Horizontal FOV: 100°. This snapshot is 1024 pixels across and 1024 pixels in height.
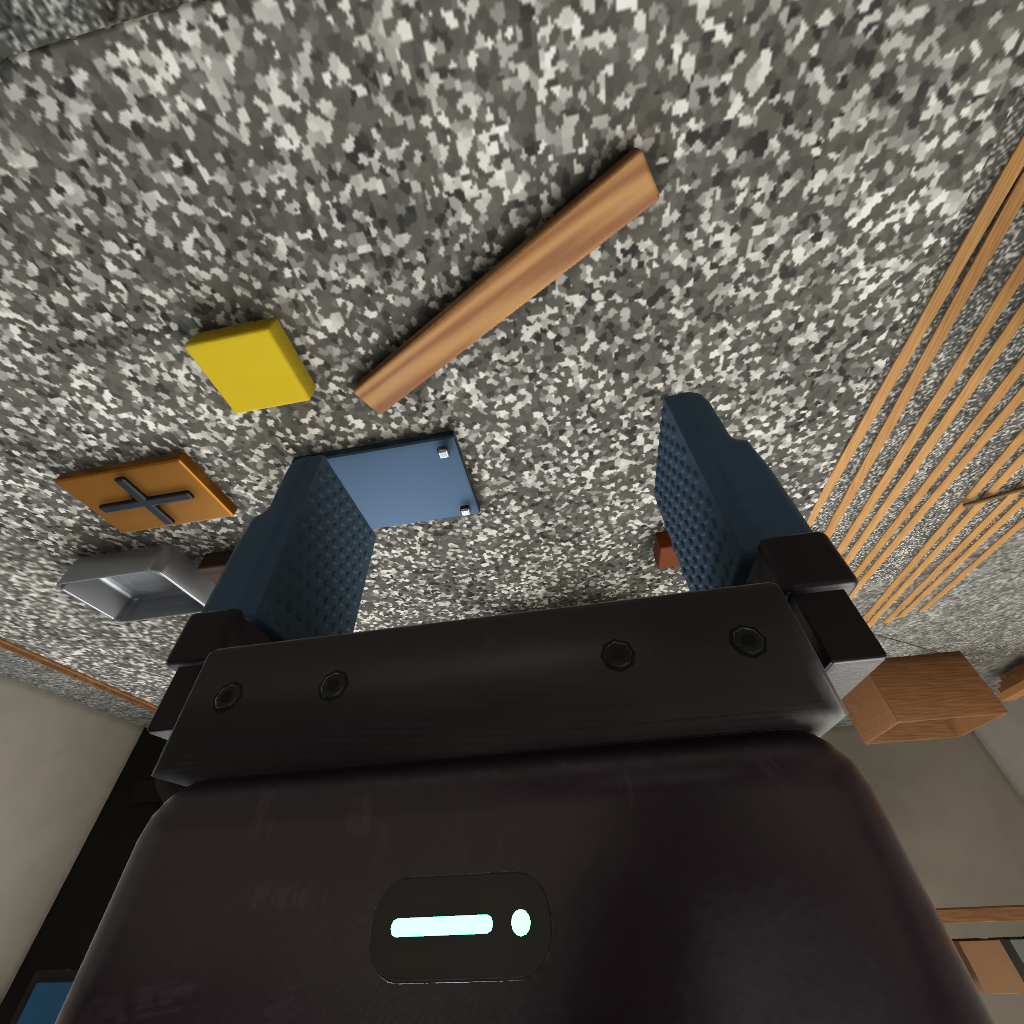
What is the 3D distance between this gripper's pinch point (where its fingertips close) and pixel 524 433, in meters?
0.174

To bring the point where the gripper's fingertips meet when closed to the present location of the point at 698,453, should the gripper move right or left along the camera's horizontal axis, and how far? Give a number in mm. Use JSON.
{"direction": "right", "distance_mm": 46}

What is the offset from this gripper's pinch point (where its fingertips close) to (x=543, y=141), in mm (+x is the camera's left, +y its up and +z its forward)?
(-18, 150, 55)

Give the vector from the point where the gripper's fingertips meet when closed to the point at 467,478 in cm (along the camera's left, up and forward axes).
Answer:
(2.9, 1.4, 18.7)

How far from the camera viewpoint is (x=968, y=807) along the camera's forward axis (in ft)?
10.131

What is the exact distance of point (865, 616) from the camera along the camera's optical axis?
2145 millimetres

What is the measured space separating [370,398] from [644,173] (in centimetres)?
18.2

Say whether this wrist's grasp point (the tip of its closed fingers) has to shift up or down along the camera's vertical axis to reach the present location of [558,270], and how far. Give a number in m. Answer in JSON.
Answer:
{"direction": "up", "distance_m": 0.110}

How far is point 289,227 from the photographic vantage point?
8.10 inches

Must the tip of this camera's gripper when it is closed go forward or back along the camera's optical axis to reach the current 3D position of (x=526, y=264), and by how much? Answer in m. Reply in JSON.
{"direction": "forward", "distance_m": 0.080}

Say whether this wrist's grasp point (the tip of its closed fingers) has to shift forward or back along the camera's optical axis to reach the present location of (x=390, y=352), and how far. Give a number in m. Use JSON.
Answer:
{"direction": "forward", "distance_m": 0.122}

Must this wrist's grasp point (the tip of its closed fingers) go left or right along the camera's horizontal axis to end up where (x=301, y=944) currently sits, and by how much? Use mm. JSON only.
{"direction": "left", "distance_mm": 19}

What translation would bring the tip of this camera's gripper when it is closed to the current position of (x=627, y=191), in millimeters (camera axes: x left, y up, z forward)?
(-56, 132, 60)

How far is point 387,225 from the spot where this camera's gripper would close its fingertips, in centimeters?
15.9

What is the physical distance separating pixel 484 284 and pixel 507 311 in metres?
0.018

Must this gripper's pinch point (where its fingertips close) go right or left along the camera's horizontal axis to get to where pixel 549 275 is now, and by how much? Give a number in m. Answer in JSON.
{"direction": "right", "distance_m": 0.023}

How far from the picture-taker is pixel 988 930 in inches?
106.05

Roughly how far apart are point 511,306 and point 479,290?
0.060 feet

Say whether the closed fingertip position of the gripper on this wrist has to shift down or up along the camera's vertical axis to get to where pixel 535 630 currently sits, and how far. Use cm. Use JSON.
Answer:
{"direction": "down", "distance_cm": 2.9}

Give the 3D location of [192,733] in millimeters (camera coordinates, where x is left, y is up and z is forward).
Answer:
(48, -33, 64)
